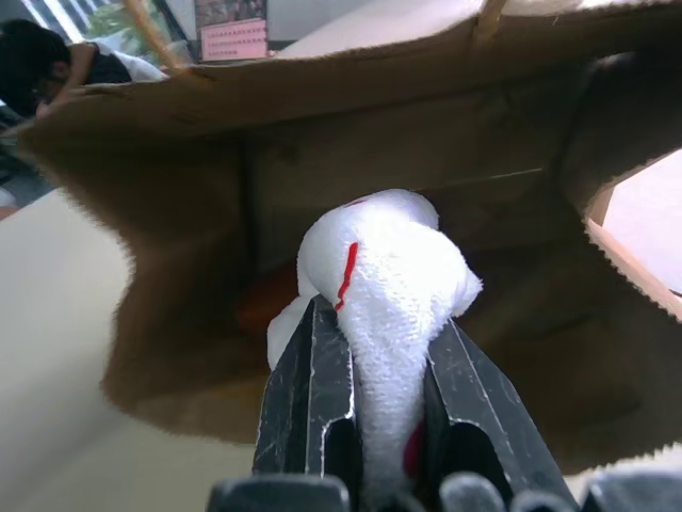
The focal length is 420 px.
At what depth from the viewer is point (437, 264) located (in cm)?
7.8

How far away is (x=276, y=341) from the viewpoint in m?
0.104

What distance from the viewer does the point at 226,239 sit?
19.1cm

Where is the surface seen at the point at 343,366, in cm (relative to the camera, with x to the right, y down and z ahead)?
(0.1, 1.6, 6.3)

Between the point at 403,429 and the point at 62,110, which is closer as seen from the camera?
the point at 403,429

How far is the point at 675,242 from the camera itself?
172 mm

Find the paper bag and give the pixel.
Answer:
(182, 149)

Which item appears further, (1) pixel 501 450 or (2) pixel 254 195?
(2) pixel 254 195

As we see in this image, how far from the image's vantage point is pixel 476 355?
67 mm

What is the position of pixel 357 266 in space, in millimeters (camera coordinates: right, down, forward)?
(4, 2, 75)

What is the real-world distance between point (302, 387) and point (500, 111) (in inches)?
5.84

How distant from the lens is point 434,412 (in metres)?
0.061

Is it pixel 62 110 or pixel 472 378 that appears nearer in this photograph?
pixel 472 378

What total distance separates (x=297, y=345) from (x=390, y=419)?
0.061 ft

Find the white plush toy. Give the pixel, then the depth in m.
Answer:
(384,282), 0.072 m

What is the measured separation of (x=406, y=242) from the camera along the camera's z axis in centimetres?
8.0

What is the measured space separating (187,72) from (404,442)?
0.266 ft

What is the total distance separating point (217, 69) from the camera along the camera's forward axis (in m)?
0.086

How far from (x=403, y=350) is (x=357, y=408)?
0.46 inches
